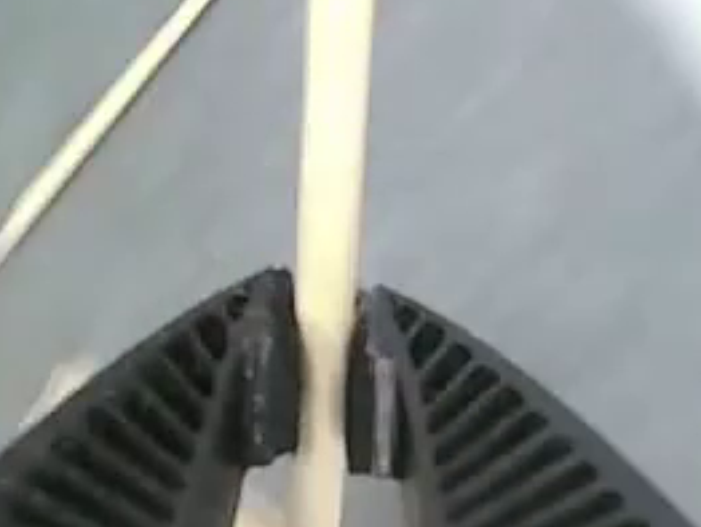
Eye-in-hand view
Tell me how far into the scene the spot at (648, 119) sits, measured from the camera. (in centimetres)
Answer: 45.8 centimetres
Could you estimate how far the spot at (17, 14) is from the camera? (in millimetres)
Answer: 358 millimetres
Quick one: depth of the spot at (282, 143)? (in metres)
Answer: 0.392 metres
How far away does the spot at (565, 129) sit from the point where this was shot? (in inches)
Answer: 17.3 inches
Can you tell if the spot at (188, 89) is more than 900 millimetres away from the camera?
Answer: no
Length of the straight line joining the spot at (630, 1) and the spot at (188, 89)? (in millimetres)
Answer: 192 millimetres
